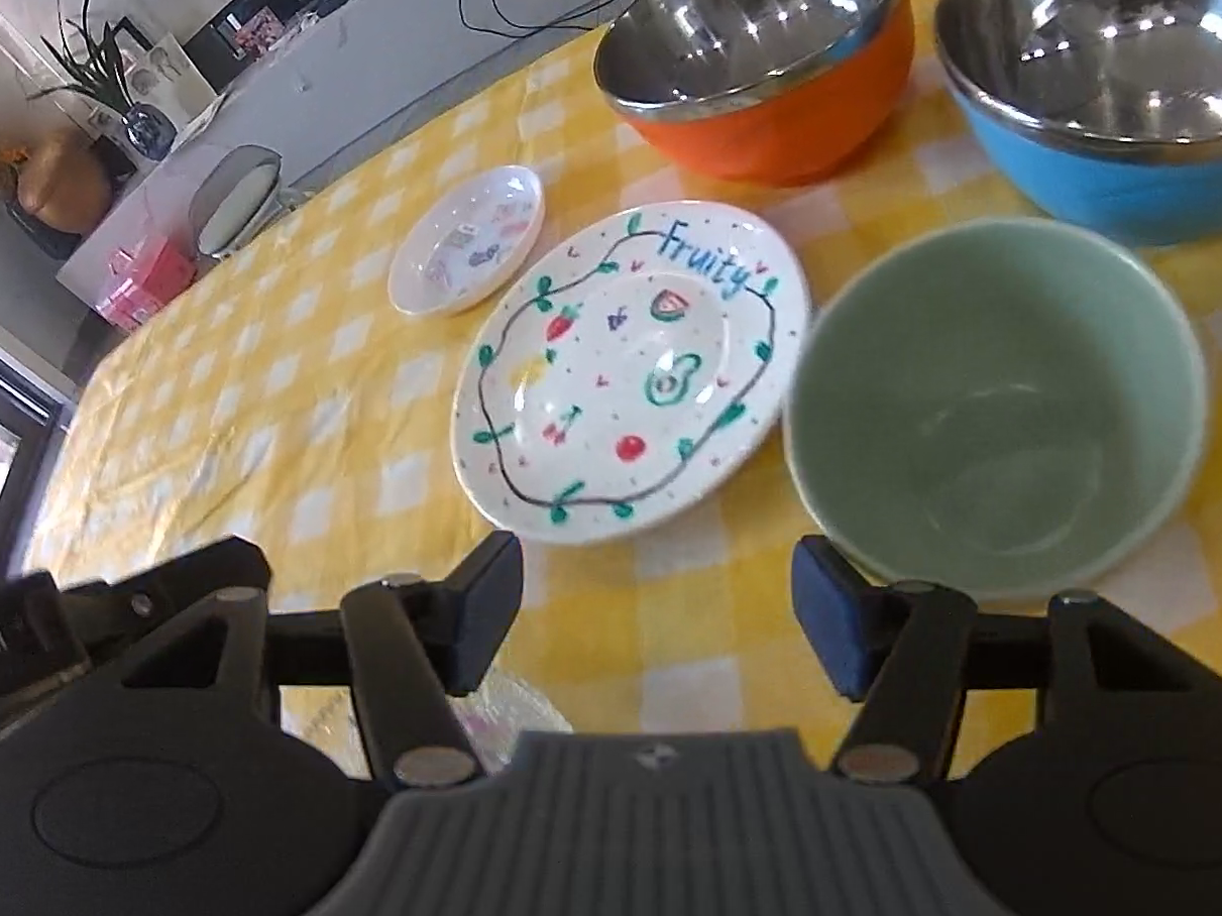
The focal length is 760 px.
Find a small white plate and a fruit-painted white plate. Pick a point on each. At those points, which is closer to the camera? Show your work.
Small white plate: at (471, 242), depth ~ 36.9 cm
Fruit-painted white plate: at (634, 365), depth ~ 26.3 cm
Comparison: 26.3 < 36.9
Answer: fruit-painted white plate
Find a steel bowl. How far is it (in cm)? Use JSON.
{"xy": [1138, 69], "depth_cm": 18.8}
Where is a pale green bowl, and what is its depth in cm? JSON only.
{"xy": [999, 411], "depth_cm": 18.4}
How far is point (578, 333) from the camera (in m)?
0.287
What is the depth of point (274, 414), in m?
0.382
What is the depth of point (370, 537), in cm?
28.9
